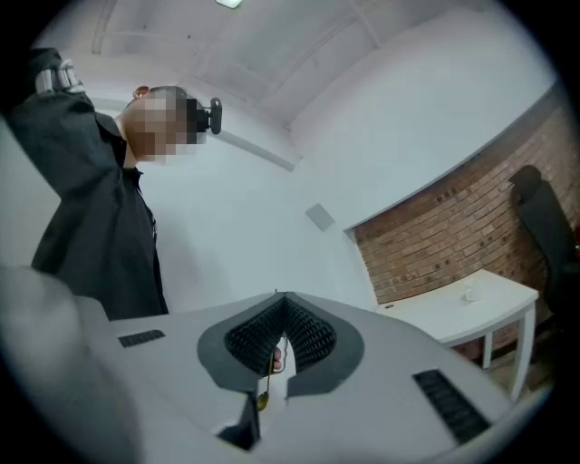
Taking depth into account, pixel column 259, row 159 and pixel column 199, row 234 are 760 mm apart.
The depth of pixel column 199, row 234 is 478 mm.
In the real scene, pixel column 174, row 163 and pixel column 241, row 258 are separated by 579 mm, point to point.
